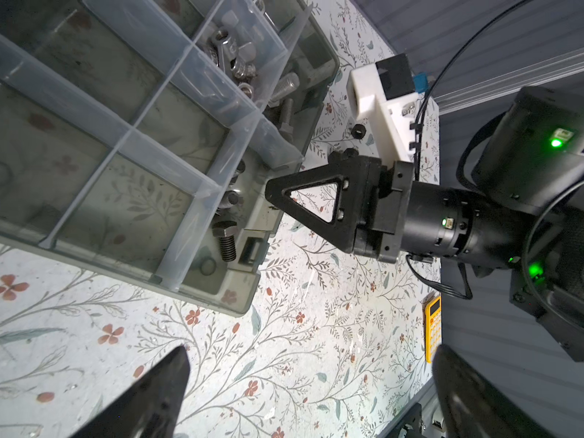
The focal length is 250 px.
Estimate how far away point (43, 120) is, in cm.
15.8
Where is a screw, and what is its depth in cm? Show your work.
Position in the image: (226, 227)
Opposite edges: (225, 221), (225, 261)
Span in the image = 261 - 221 = 40 px
True span: about 3.6 cm
Distance = focal length * true span / span in the image = 250 * 3.6 / 40 = 22.5 cm
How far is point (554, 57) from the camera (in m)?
0.57
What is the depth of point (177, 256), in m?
0.18
